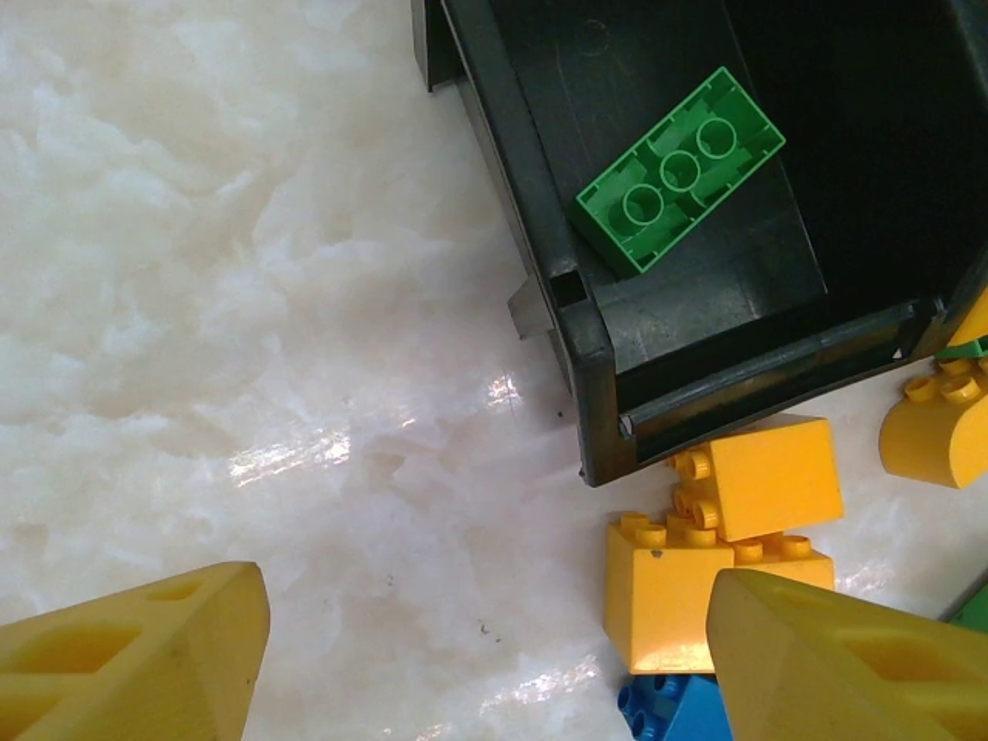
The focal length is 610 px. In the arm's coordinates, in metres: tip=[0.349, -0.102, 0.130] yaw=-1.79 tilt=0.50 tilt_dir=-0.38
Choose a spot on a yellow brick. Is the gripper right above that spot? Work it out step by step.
Yellow brick: at (763, 479)
Going straight down, the gripper lands at: (458, 486)
Gap right in the picture ≈ 0.093 m
Gap up in the picture ≈ 0.006 m
Picture right, in the arm's axes = (cos(yaw), sin(yaw)) = (cos(-1.79), sin(-1.79)) = (-0.217, -0.976)
Picture up, in the arm's axes = (-sin(yaw), cos(yaw)) = (0.976, -0.217)
Move = gap right × picture right + gap up × picture up = 0.093 × (-0.217, -0.976) + 0.006 × (0.976, -0.217) = (-0.014, -0.092) m
Target = tip + move = (0.349, -0.102) + (-0.014, -0.092) = (0.335, -0.194) m
Distance to move = √((-0.014)² + (-0.092)²) = 0.093 m
Lined up (within 0.02 m)? 0.093 ≥ 0.02, so no
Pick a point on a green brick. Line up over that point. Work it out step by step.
Green brick: at (681, 170)
Going straight down, the gripper lands at: (458, 486)
Gap right in the picture ≈ 0.070 m
Gap up in the picture ≈ 0.105 m
Picture right, in the arm's axes = (cos(yaw), sin(yaw)) = (cos(-1.79), sin(-1.79)) = (-0.217, -0.976)
Picture up, in the arm's axes = (-sin(yaw), cos(yaw)) = (0.976, -0.217)
Move = gap right × picture right + gap up × picture up = 0.070 × (-0.217, -0.976) + 0.105 × (0.976, -0.217) = (0.087, -0.091) m
Target = tip + move = (0.349, -0.102) + (0.087, -0.091) = (0.436, -0.193) m
Distance to move = √(0.087² + (-0.091)²) = 0.126 m
Lined up before the move (within 0.02 m)? 0.126 ≥ 0.02, so no
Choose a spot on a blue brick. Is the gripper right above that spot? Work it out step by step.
Blue brick: at (664, 706)
Going straight down, the gripper lands at: (458, 486)
Gap right in the picture ≈ 0.065 m
Gap up in the picture ≈ -0.065 m
Picture right, in the arm's axes = (cos(yaw), sin(yaw)) = (cos(-1.79), sin(-1.79)) = (-0.217, -0.976)
Picture up, in the arm's axes = (-sin(yaw), cos(yaw)) = (0.976, -0.217)
Move = gap right × picture right + gap up × picture up = 0.065 × (-0.217, -0.976) + (-0.065) × (0.976, -0.217) = (-0.078, -0.049) m
Target = tip + move = (0.349, -0.102) + (-0.078, -0.049) = (0.271, -0.151) m
Distance to move = √((-0.078)² + (-0.049)²) = 0.092 m
Lined up (within 0.02 m)? 0.092 ≥ 0.02, so no
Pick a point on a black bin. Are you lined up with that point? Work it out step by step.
Black bin: at (839, 269)
Going straight down, the gripper lands at: (458, 486)
Gap right in the picture ≈ 0.130 m
Gap up in the picture ≈ 0.076 m
Picture right, in the arm's axes = (cos(yaw), sin(yaw)) = (cos(-1.79), sin(-1.79)) = (-0.217, -0.976)
Picture up, in the arm's axes = (-sin(yaw), cos(yaw)) = (0.976, -0.217)
Move = gap right × picture right + gap up × picture up = 0.130 × (-0.217, -0.976) + 0.076 × (0.976, -0.217) = (0.046, -0.143) m
Target = tip + move = (0.349, -0.102) + (0.046, -0.143) = (0.395, -0.245) m
Distance to move = √(0.046² + (-0.143)²) = 0.150 m
Lined up (within 0.02 m)? 0.150 ≥ 0.02, so no
